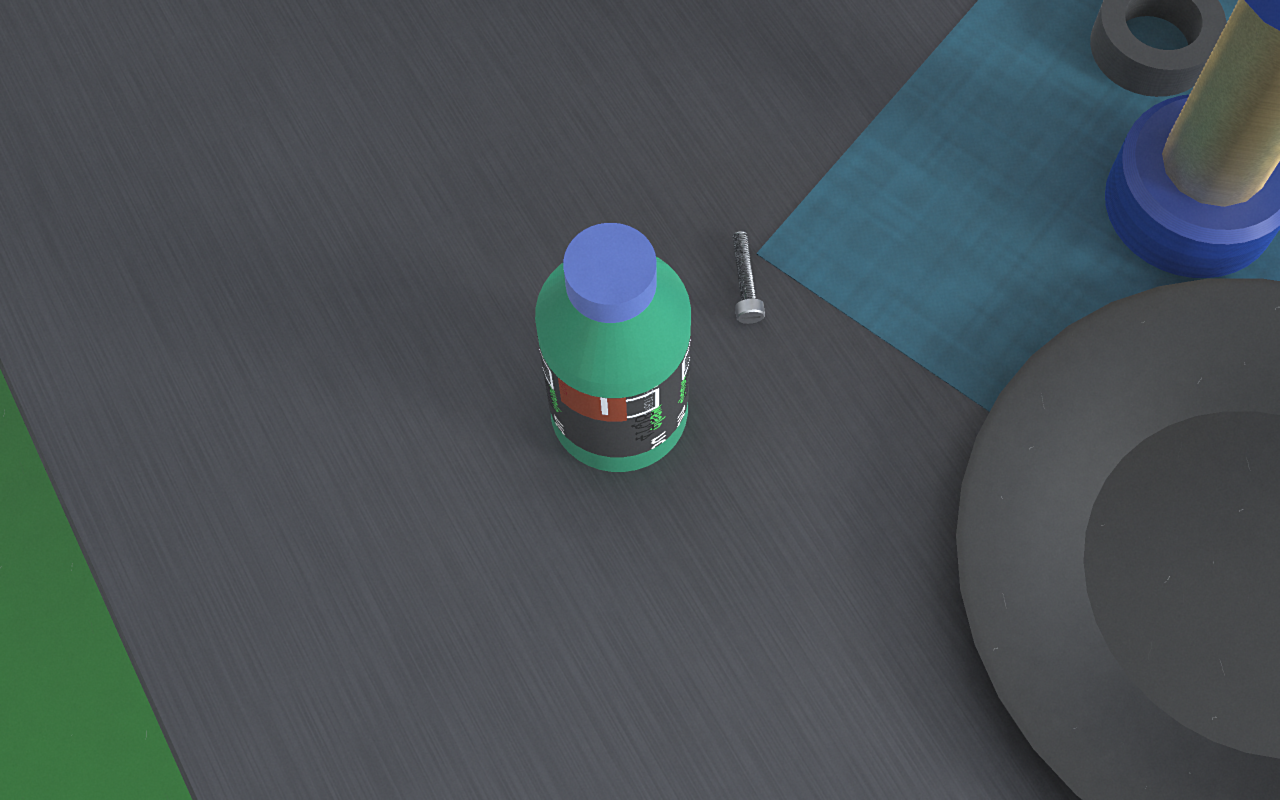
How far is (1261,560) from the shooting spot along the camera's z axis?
0.582 meters

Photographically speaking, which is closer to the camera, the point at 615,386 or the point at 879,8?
the point at 615,386

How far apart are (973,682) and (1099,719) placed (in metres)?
0.045

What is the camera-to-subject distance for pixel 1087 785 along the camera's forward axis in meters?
0.535

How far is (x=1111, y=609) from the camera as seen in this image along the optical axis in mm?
576

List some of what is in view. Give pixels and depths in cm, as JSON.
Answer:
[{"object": "bolt", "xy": [748, 302], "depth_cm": 62.1}]

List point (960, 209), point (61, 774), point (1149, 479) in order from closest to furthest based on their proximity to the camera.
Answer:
1. point (1149, 479)
2. point (960, 209)
3. point (61, 774)

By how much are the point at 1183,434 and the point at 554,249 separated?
0.839ft

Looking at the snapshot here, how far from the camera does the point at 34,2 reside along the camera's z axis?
0.700m

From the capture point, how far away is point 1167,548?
23.02 inches

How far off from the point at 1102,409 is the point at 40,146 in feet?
1.465

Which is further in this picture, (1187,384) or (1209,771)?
(1187,384)

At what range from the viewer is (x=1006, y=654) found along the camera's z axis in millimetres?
556

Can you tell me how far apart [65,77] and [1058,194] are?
0.423 meters

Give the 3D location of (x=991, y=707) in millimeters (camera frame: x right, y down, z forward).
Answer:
(125, 110, 567)

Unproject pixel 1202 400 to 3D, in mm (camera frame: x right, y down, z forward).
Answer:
(215, 0, 607)

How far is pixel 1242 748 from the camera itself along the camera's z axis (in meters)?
0.555

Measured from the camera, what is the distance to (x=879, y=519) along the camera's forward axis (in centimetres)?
59.6
